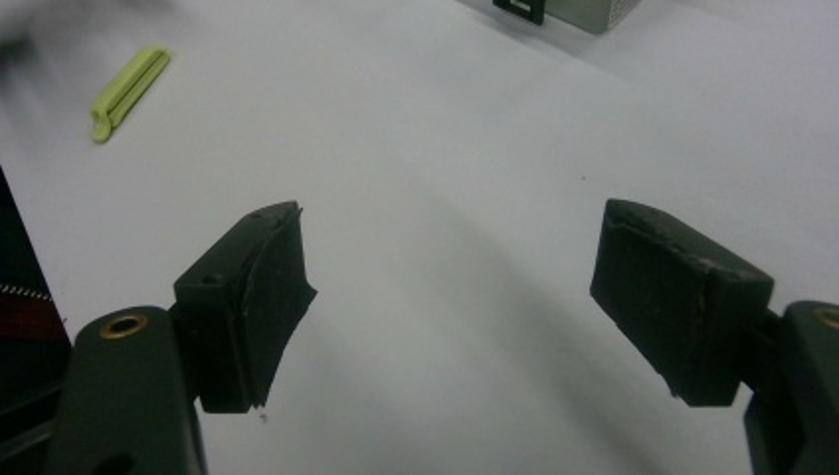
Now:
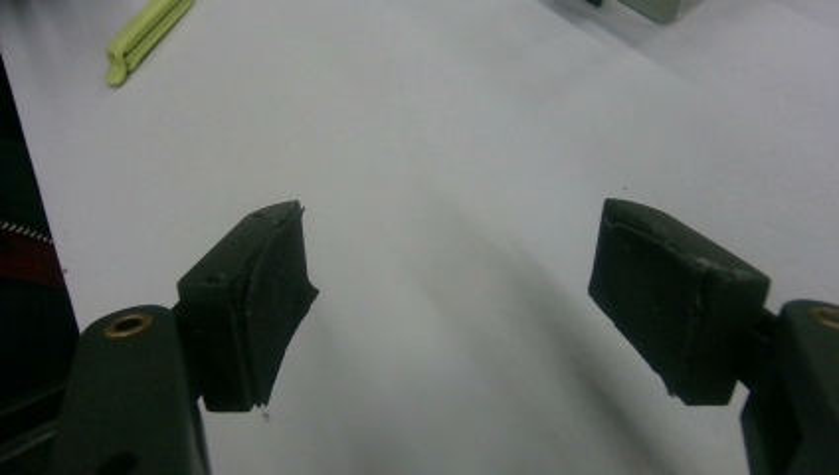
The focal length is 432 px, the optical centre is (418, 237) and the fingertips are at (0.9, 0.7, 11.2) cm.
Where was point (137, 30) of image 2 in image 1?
[118, 89]
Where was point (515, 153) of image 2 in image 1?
[485, 161]
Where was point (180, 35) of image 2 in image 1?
[160, 89]
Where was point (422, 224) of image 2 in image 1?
[411, 230]
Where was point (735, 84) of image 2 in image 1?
[669, 79]
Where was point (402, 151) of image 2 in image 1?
[381, 166]
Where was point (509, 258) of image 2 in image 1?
[497, 257]
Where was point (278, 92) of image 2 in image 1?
[258, 127]
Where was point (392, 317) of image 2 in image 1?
[392, 318]
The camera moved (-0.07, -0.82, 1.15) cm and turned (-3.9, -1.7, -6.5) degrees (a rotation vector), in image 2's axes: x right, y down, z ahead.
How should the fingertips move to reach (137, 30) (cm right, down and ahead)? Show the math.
In image 1: (118, 89)
Lens distortion: small
Without the rotation = (118, 89) rotated by (3.9, 1.7, 6.5) degrees = (149, 26)
Parallax in x = 149 - 137 = 12 px
Pixels from centre = 149 - 418 = -269 px
Depth = (focal length * move right - pixels from centre * move ahead) / parallax = (432 * (-0.07) - (-269) * 1.15) / 12 = (-30.24 - (-309.35)) / 12 = 279.11 / 12 = 23.3 cm
Right of the camera ~ -15.4 cm
Down from the camera ~ -11.2 cm
Offset = (right, down, depth) - fingertips = (-15.4, -11.2, 23.3) - (0.9, 0.7, 11.2) = (-16.3, -11.9, 12.1) cm
Would the fingertips close on that exact spot? no
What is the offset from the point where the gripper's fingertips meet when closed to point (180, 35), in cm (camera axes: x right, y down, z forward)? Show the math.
In image 1: (160, 89)
Lens distortion: small
Without the rotation = (160, 89) rotated by (3.9, 1.7, 6.5) degrees = (190, 30)
Parallax in x = 190 - 180 = 10 px
Pixels from centre = 190 - 418 = -228 px
Depth = (focal length * move right - pixels from centre * move ahead) / parallax = (432 * (-0.07) - (-228) * 1.15) / 10 = (-30.24 - (-262.2)) / 10 = 231.96 / 10 = 23.2 cm
Right of the camera ~ -13.0 cm
Down from the camera ~ -10.9 cm
Offset = (right, down, depth) - fingertips = (-13.0, -10.9, 23.2) - (0.9, 0.7, 11.2) = (-13.9, -11.6, 12.0) cm
Would the fingertips close on that exact spot? no
